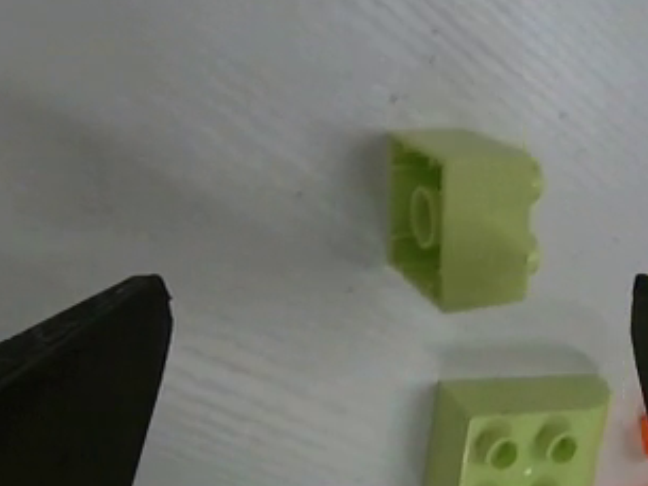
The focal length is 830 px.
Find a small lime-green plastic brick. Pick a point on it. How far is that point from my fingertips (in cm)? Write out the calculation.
Where the fingertips would meet: at (393, 293), depth ~ 14.9 cm
Small lime-green plastic brick: at (513, 440), depth ~ 19.0 cm
Ahead = object depth - fingertip depth = 19.0 - 14.9 = 4.1 cm
Right of the fingertips ~ 2.6 cm
Down from the fingertips ~ 3.8 cm
Distance = sqrt(ahead**2 + right**2 + down**2) = sqrt(4.1**2 + 2.6**2 + 3.8**2) = 6.2 cm
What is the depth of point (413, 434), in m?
0.206
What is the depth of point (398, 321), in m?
0.196
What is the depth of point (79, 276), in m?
0.167
